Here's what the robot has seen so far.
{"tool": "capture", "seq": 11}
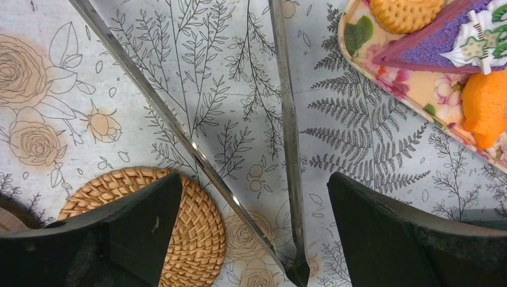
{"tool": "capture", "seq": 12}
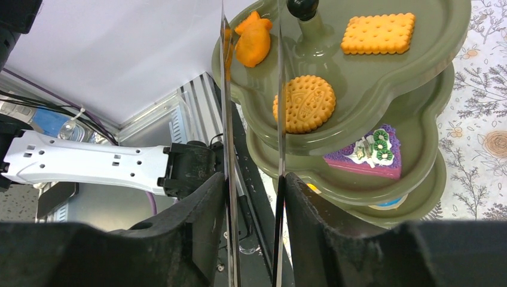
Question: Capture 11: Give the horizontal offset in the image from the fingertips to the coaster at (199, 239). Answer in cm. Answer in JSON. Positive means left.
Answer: {"left_cm": 3.7}

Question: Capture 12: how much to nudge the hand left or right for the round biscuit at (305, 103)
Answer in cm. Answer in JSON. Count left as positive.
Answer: {"left_cm": -3.7}

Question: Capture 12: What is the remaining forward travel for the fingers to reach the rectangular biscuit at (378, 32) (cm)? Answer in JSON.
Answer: {"value_cm": 10.5}

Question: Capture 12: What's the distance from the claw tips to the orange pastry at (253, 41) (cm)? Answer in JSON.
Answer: {"value_cm": 13.9}

